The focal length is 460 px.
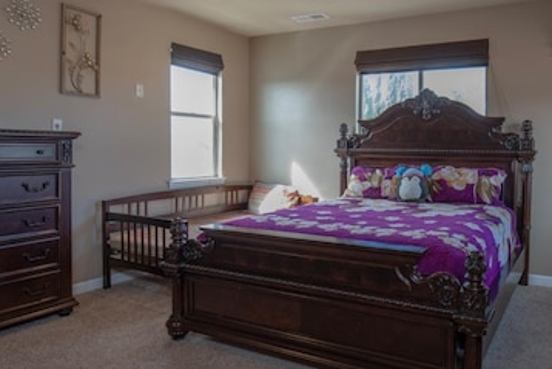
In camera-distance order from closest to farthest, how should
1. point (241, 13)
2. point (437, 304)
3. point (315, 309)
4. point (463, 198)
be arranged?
point (437, 304), point (315, 309), point (463, 198), point (241, 13)

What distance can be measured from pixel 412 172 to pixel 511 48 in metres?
1.57

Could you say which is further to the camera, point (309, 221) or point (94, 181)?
point (94, 181)

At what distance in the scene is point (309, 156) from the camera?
555cm

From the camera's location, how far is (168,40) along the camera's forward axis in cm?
496

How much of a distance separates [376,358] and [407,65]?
321cm

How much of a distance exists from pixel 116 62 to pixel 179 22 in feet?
3.02

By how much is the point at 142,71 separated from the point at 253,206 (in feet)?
6.39

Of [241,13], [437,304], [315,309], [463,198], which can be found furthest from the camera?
[241,13]

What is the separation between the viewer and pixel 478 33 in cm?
425

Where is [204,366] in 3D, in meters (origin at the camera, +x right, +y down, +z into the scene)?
(-0.40, 1.06, 2.92)

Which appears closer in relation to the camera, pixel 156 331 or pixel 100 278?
pixel 156 331

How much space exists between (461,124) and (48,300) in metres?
3.75

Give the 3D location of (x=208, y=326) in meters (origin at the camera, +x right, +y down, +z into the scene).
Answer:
(-0.41, 0.91, 3.20)

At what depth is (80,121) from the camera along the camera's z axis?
14.1 ft

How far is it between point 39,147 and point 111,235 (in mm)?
1169

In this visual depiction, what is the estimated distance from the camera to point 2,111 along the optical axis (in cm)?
386

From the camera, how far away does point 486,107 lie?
427 centimetres

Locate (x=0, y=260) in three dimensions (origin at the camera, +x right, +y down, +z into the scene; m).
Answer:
(-1.83, 0.49, 3.55)

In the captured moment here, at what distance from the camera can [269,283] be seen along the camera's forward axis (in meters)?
2.89

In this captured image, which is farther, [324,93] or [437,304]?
[324,93]

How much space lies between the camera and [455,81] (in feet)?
14.7

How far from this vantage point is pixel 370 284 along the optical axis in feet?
8.26
